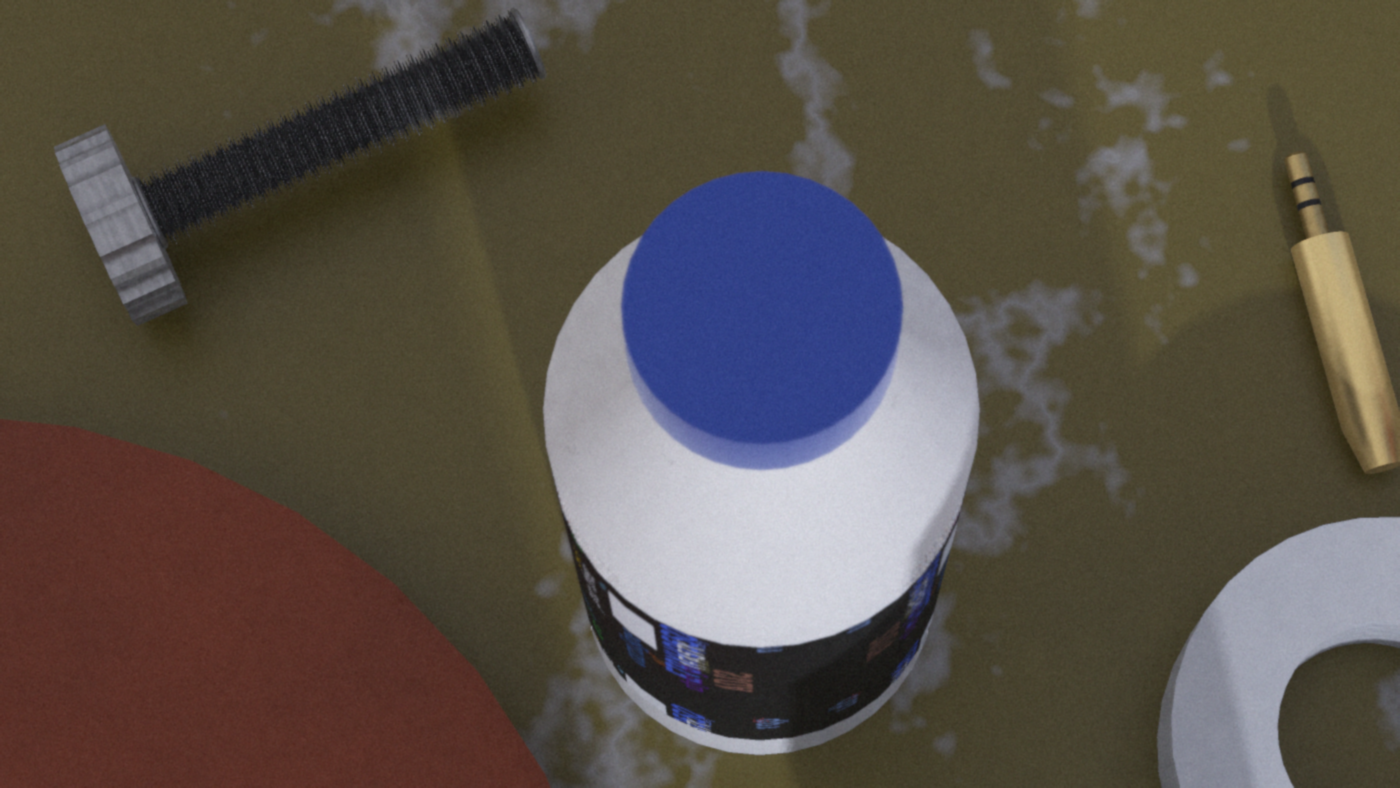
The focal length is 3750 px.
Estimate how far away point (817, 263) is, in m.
0.399
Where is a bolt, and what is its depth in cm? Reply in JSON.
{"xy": [275, 156], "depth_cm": 54.9}
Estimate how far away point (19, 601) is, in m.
0.541
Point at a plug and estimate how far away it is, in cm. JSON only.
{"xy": [1344, 329], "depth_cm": 55.0}
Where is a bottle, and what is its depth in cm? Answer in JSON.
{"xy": [761, 461], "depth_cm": 40.3}
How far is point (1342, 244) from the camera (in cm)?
55.4
